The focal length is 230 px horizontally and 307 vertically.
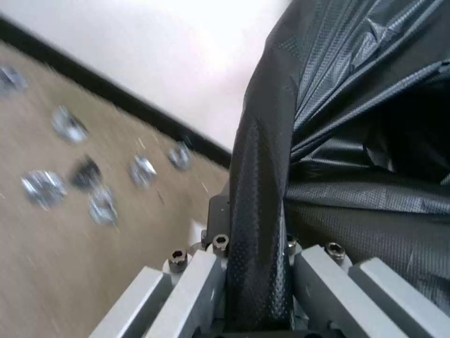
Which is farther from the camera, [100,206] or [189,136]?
[189,136]

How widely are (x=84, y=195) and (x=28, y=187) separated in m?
0.092

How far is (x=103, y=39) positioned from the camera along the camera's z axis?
0.476 meters

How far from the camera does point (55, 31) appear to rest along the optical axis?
1.540ft

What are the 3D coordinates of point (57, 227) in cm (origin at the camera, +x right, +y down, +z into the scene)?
(-31.0, 7.6, 41.9)

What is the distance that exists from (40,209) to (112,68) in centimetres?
26.1

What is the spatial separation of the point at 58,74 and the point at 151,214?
1.094ft

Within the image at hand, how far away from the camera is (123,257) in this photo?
1.495ft

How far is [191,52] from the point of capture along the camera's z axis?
0.479m

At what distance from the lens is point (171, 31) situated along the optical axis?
454mm

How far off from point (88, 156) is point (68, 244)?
0.148 meters

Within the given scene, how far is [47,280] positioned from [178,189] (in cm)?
28.6

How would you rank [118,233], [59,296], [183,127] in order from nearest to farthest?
[59,296], [118,233], [183,127]

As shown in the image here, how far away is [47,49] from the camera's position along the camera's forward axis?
0.495 m

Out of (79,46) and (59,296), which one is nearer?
(59,296)

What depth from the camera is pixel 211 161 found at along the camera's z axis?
26.06 inches

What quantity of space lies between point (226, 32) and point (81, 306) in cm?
45.5

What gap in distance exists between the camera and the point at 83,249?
427mm

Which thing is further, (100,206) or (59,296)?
(100,206)

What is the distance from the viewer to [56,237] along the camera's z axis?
41.2cm

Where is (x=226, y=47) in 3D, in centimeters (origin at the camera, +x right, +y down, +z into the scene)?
(0.3, -19.0, 46.5)

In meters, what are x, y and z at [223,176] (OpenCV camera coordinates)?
(-0.005, 0.010, 0.669)

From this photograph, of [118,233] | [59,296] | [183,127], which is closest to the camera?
[59,296]
